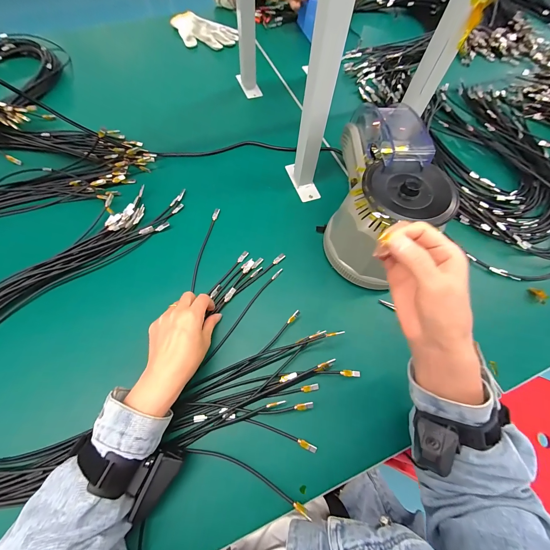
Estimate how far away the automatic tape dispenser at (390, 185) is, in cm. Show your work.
Opposite edges: (388, 106), (388, 289)
Actual size ≈ 28.3 cm
Size in pixels = 289 − 106 = 183 px
Focal length ≈ 250 px
Depth = focal length × actual size / size in pixels = 250 × 28.3 / 183 = 38.7 cm
